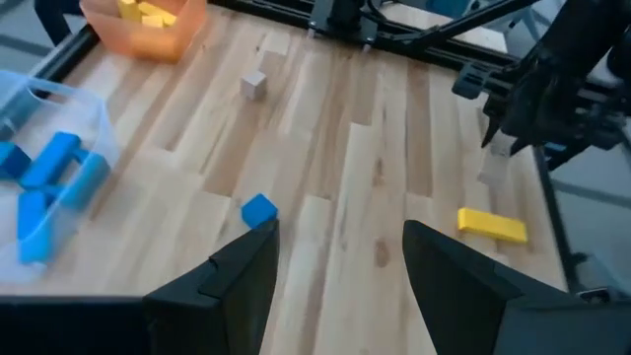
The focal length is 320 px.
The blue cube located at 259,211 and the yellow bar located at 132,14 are 14.7 inches apart.
